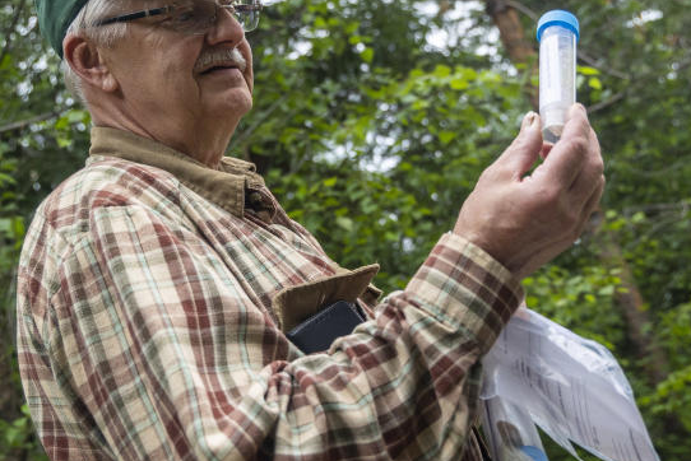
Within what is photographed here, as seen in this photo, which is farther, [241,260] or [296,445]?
[241,260]

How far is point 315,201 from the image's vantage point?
4.82 metres

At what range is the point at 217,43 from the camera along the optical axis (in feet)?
5.28

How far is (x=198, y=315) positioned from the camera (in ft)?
3.62

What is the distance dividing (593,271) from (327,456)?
4385 mm

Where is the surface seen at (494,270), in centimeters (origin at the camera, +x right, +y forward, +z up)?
(17, 112, -5)

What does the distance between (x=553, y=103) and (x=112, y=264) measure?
60cm

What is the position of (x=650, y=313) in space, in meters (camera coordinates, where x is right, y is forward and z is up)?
(2.55, 8.10, -0.69)

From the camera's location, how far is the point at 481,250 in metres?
1.12

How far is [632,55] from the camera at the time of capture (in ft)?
23.2

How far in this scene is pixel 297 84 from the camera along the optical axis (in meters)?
5.15

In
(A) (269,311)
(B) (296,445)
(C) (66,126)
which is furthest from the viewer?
(C) (66,126)

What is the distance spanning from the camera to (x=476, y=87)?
5.03 m

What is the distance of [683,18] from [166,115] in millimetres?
6883

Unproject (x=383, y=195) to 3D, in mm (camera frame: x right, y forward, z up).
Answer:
(192, 4925, 180)

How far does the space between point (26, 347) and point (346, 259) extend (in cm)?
337

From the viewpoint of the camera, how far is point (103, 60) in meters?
1.56

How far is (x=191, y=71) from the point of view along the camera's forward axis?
157 cm

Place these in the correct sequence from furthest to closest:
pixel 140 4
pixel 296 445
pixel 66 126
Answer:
pixel 66 126
pixel 140 4
pixel 296 445

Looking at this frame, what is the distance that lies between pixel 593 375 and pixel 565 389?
6 cm

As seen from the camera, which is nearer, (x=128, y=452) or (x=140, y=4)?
(x=128, y=452)

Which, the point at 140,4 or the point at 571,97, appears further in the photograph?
the point at 140,4

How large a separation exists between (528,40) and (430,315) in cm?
769
